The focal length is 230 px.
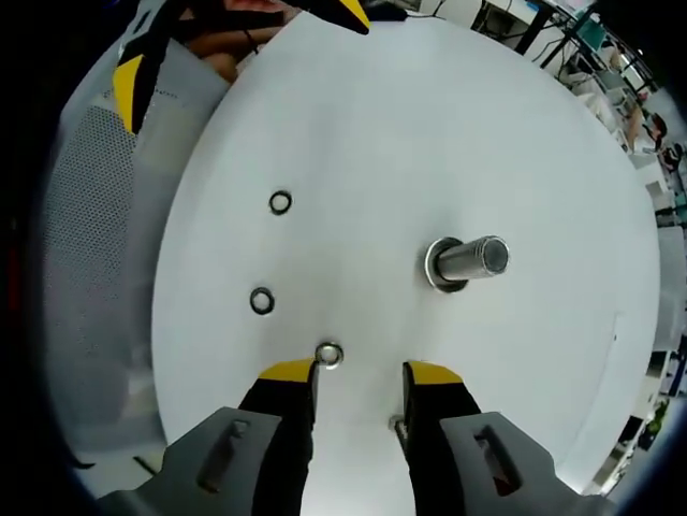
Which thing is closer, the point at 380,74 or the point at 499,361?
the point at 499,361

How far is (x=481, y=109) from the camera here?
16.7cm

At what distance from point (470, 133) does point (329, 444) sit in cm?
28.8

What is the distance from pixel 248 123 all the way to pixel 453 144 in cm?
18.0

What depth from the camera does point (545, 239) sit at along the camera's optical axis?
0.154m

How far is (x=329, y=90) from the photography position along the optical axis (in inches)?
6.48

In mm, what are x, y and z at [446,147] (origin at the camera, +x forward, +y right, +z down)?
(160, 78, -95)

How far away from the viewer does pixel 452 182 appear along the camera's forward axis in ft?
0.514

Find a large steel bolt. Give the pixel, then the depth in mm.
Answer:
(469,261), 97 mm

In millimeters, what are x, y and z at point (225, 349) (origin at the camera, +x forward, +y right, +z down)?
(143, -94, 64)

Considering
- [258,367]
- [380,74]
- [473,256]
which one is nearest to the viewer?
[473,256]

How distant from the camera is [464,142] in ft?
0.528

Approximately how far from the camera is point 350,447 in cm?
13.6

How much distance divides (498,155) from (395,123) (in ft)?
0.329

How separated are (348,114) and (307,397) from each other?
19.6cm

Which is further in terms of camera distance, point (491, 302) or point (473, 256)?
point (491, 302)

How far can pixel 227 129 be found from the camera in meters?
0.161

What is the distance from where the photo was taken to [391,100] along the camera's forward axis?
16.4cm
